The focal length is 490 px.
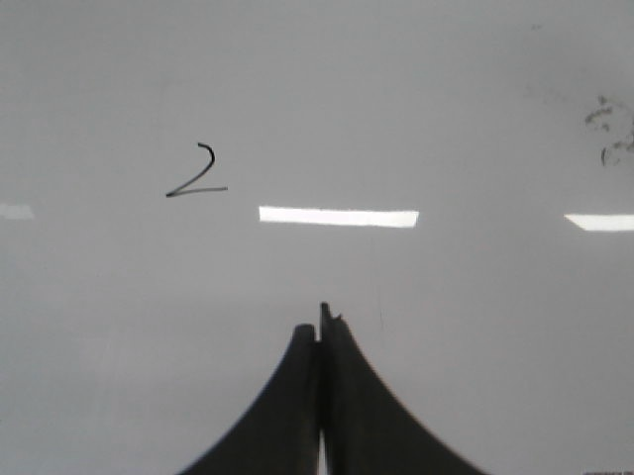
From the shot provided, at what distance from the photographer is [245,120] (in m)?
0.390

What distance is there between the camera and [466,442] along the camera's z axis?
0.368 metres

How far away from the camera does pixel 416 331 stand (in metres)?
0.374

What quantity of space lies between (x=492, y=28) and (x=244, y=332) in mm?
318

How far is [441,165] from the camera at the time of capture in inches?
15.33

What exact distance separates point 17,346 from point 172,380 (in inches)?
4.64

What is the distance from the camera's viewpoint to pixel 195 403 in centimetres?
36.7

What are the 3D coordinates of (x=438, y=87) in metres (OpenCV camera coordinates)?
(0.101, -0.113, 0.398)

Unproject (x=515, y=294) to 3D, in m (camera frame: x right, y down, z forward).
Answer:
(0.155, 0.053, 0.378)

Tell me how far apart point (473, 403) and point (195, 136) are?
0.971 ft

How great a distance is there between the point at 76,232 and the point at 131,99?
0.112 metres

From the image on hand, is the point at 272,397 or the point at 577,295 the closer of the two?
the point at 272,397

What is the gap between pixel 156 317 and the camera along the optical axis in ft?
1.214

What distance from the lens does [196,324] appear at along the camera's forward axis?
370 mm

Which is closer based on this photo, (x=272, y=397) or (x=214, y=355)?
(x=272, y=397)

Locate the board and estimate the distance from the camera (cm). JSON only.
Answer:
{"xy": [445, 109], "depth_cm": 39.6}

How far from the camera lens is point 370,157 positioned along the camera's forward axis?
389 millimetres
